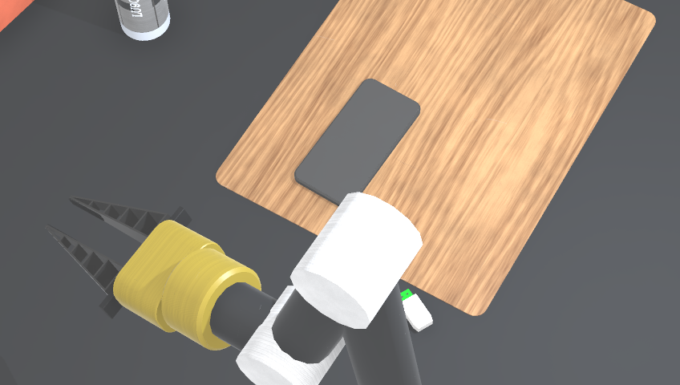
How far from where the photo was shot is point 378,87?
5.125 ft

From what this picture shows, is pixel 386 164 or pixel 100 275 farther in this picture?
pixel 386 164

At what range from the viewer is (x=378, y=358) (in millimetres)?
1115

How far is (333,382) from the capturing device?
1418mm

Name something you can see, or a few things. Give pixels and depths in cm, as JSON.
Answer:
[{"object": "phone", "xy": [357, 142], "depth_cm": 153.1}]

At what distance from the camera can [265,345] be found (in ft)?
3.756

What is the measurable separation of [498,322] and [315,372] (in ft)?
1.120

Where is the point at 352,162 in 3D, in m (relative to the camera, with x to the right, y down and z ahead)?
(0.012, -0.030, 1.520)

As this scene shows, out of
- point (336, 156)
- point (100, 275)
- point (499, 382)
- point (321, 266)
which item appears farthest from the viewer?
point (336, 156)

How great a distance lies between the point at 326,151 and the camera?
1.527 meters

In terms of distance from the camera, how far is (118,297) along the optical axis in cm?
124.9

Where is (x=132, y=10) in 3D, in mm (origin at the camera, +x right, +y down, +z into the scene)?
(-213, -187, 1558)

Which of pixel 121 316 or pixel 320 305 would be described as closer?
pixel 320 305

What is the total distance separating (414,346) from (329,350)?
0.316 m

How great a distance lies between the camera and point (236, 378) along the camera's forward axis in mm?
1422

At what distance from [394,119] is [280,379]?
1.527 feet

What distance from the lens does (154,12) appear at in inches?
61.78

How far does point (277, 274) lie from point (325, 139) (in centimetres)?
15.4
